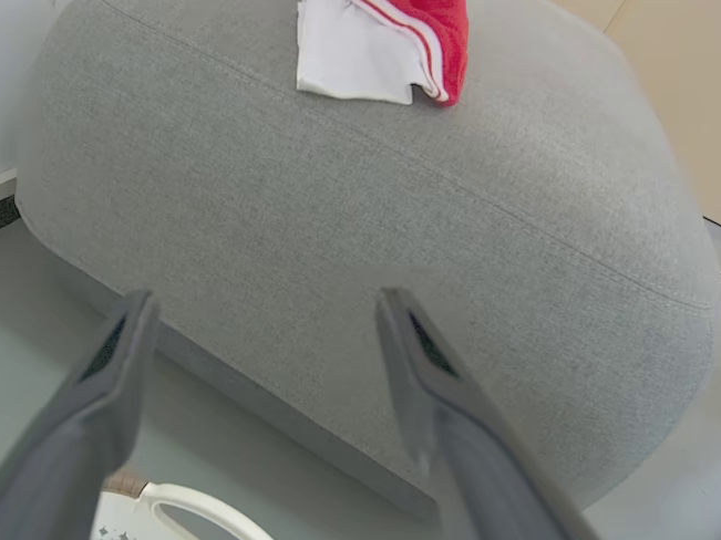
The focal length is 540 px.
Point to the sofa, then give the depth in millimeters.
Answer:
[319, 206], 363 millimeters

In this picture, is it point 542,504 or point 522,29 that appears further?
point 522,29

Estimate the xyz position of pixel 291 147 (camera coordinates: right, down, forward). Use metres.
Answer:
(-0.046, -0.083, 0.362)

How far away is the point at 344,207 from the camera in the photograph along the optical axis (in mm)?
362

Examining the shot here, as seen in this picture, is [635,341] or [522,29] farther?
[522,29]

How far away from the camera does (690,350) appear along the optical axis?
38.0 centimetres

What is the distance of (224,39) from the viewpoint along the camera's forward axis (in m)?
0.376

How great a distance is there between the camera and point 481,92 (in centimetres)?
42.5

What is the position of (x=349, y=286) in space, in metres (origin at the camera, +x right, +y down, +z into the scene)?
(-0.008, 0.011, 0.375)

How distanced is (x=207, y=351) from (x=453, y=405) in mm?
402

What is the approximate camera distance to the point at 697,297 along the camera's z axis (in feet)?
1.264

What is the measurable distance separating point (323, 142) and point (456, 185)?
0.091 metres

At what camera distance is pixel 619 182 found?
40.9 cm

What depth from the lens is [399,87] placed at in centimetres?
38.1

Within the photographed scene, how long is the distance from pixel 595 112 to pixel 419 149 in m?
0.197

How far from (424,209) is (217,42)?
0.621 ft

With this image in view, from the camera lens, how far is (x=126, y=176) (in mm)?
388

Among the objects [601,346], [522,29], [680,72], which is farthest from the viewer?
[680,72]
